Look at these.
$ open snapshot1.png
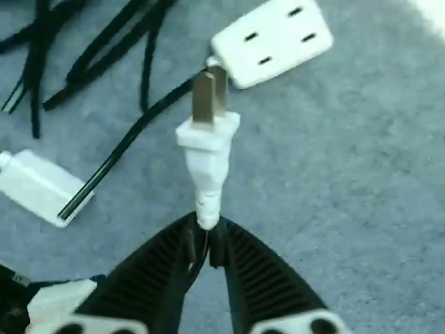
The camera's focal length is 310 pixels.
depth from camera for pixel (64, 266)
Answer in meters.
0.247
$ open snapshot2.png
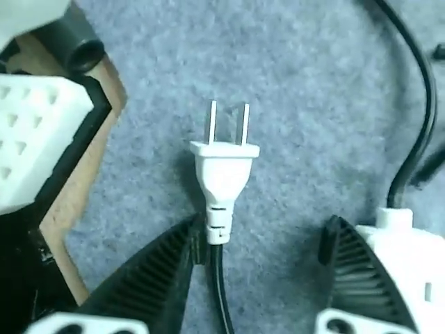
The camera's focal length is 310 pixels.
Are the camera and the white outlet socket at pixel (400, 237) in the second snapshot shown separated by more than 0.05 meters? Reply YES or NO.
YES
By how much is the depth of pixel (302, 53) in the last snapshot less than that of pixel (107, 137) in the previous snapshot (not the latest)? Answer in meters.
0.072
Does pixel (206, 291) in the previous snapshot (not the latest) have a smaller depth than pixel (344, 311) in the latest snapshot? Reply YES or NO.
NO
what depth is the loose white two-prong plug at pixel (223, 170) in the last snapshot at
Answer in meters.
0.113
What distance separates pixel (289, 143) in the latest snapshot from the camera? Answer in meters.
0.119
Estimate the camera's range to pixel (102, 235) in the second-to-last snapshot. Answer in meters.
0.229
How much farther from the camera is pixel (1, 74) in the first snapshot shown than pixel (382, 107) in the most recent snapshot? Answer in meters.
0.059
